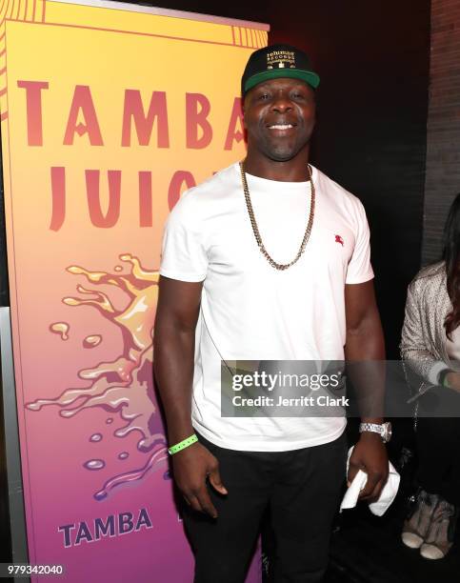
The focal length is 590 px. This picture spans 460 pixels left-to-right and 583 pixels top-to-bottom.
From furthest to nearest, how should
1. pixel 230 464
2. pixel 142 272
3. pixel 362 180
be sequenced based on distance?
1. pixel 362 180
2. pixel 142 272
3. pixel 230 464

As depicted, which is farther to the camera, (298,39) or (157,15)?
(298,39)

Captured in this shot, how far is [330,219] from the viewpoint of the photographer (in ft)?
5.01

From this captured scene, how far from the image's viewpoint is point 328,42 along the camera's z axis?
249cm

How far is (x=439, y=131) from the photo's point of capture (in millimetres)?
3621

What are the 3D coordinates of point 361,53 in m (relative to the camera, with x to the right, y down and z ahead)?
(0.61, -1.10, 2.73)

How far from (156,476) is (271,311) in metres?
0.84

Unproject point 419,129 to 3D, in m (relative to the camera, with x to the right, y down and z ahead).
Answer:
(1.11, -0.95, 3.45)

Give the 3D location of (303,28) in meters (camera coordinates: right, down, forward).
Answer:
(0.29, -1.04, 2.33)

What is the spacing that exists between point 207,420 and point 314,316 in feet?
1.24

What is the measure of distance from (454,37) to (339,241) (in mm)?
2688

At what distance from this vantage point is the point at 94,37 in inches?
64.0

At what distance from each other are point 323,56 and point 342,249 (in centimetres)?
132

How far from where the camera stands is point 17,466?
1.71m

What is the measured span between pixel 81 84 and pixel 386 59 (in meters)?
1.86

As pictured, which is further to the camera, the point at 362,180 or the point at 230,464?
the point at 362,180

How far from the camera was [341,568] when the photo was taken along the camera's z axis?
2322 millimetres

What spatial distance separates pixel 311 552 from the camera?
1.63 metres

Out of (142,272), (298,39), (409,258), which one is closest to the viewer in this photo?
(142,272)

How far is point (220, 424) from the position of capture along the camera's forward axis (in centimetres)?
147

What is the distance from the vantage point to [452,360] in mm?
2270

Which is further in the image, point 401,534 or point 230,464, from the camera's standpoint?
point 401,534

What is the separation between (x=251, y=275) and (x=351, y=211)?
375mm
